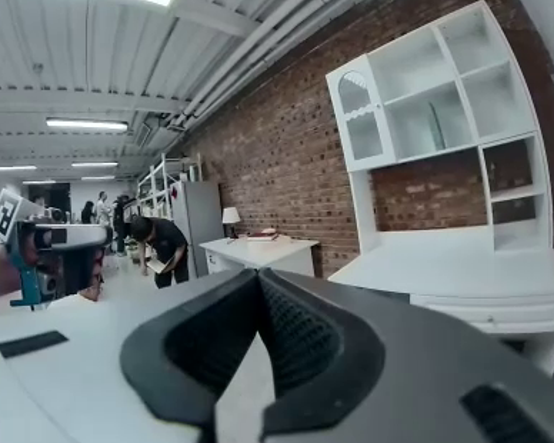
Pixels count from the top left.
pixel [337, 197] compared to pixel [346, 290], nearer:
Pixel [346, 290]
pixel [320, 55] depth beyond pixel [439, 222]:
0.25 metres
dist pixel [96, 186] to pixel [107, 116]:
2.63 metres
pixel [389, 95] → pixel [439, 222] length:
0.84 metres
pixel [346, 290] → pixel [320, 55] length:
1.99 metres
depth excess of pixel [107, 116] over pixel [389, 95]:
1.66 metres
lens-to-pixel [96, 186] distance:
4.46 metres
